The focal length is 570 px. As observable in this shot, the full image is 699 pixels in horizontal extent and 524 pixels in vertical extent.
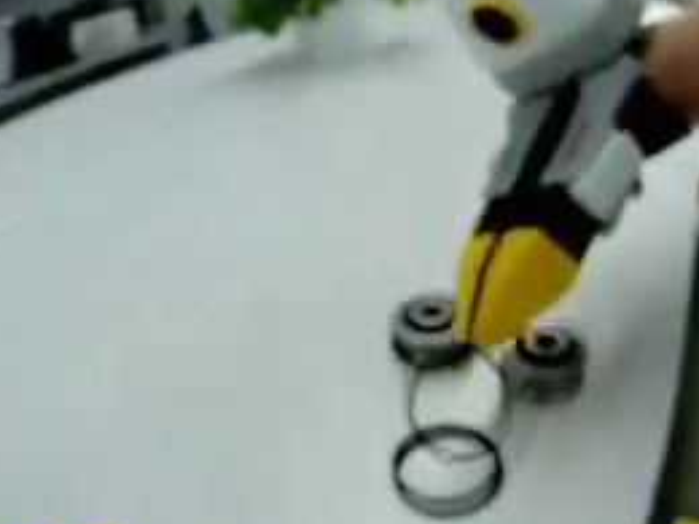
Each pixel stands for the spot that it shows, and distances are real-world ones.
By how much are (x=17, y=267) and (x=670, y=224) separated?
20.55 inches

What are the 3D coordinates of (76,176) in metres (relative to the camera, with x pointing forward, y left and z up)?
(0.616, 0.322, 0.102)

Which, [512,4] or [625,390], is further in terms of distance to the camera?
[625,390]

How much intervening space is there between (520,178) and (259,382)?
0.161m

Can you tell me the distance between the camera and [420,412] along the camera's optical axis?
25.2cm

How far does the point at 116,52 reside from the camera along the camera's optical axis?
2279 mm

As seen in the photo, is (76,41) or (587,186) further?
(76,41)

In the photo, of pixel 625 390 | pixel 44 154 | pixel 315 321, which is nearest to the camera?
pixel 625 390

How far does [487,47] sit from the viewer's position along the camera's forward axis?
23.6cm

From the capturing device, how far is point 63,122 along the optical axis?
2.946 feet

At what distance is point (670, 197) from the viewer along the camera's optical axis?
0.398m

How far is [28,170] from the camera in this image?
2.242 feet

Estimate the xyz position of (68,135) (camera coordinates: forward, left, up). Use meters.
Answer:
(0.801, 0.439, 0.197)

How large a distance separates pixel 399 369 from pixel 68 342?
0.693 feet

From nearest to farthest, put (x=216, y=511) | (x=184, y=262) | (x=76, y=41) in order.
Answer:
(x=216, y=511)
(x=184, y=262)
(x=76, y=41)

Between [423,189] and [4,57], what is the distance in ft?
7.395

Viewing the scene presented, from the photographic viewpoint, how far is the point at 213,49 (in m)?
1.312

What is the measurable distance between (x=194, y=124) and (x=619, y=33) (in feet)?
1.981

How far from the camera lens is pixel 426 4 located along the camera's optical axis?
158.0 centimetres

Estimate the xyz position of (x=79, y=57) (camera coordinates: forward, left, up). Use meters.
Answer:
(2.182, 1.184, 0.887)

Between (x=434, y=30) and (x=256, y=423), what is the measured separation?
107.7 centimetres

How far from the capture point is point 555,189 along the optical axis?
20.5cm

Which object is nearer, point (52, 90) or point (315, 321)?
point (315, 321)
